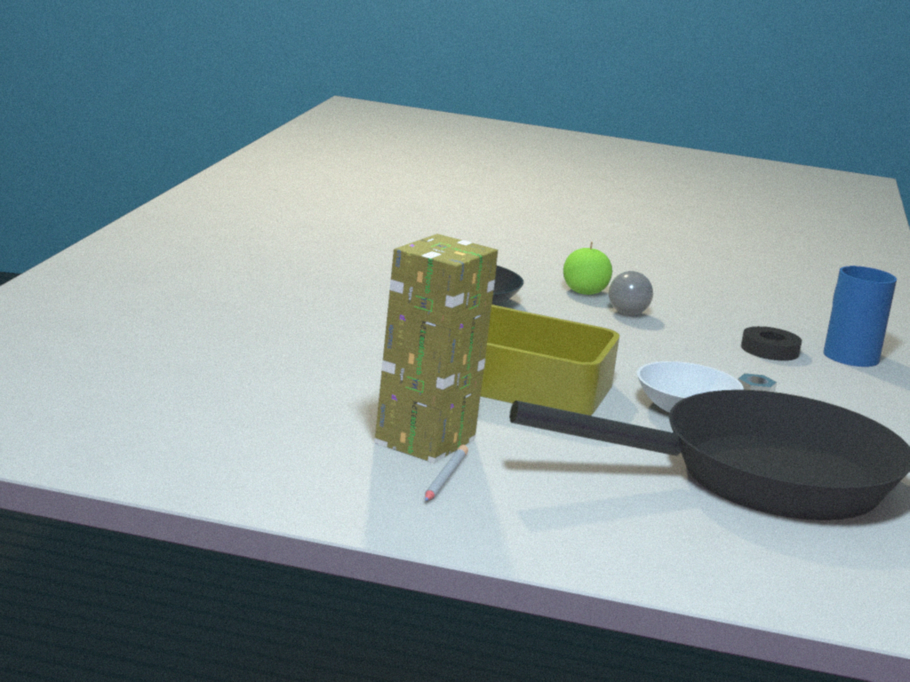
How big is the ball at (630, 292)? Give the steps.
Physical size ≈ 5.5 cm
Endpoints: (630, 271), (630, 314)
Size in pixels = 314 − 271 = 43 px
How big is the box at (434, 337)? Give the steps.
Physical size ≈ 21.4 cm
Endpoints: (420, 458), (447, 236)
Size in pixels = √((447 − 420)² + (458 − 236)²) = 224 px
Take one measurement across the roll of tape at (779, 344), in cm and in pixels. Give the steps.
Physical size ≈ 7.0 cm
Endpoints: (742, 338), (800, 348)
Size in pixels = √((800 − 742)² + (348 − 338)²) = 59 px
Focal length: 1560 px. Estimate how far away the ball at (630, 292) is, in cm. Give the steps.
Depth = focal length × physical size / size in pixels = 1560 × 5.5 / 43 = 199.5 cm
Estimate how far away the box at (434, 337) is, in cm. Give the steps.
Depth = focal length × physical size / size in pixels = 1560 × 21.4 / 224 = 149.0 cm
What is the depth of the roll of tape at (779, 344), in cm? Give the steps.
Depth = focal length × physical size / size in pixels = 1560 × 7.0 / 59 = 185.1 cm
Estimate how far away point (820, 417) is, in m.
1.63
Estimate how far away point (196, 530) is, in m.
1.33
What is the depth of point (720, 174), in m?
2.85
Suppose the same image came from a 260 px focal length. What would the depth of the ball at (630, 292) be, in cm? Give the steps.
Depth = focal length × physical size / size in pixels = 260 × 5.5 / 43 = 33.3 cm
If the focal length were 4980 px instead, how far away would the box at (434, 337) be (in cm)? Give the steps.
Depth = focal length × physical size / size in pixels = 4980 × 21.4 / 224 = 475.8 cm
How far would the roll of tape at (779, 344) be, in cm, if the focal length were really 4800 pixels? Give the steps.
Depth = focal length × physical size / size in pixels = 4800 × 7.0 / 59 = 569.5 cm
